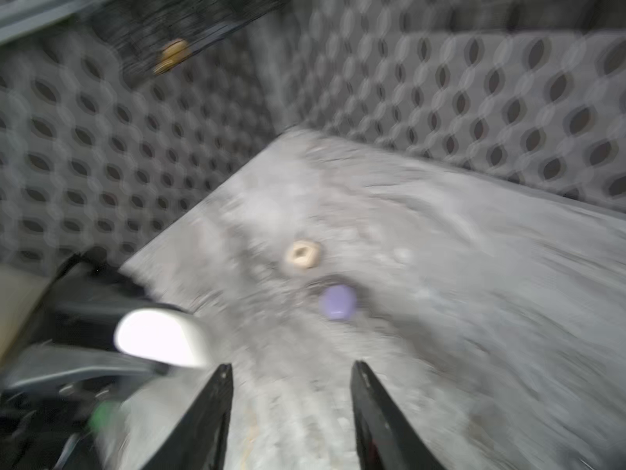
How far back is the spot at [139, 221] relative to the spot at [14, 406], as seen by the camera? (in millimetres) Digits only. 471
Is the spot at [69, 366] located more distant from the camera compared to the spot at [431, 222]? No
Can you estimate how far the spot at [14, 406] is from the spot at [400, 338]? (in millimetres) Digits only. 371
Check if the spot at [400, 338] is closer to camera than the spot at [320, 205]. Yes
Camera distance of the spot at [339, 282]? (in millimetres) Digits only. 439
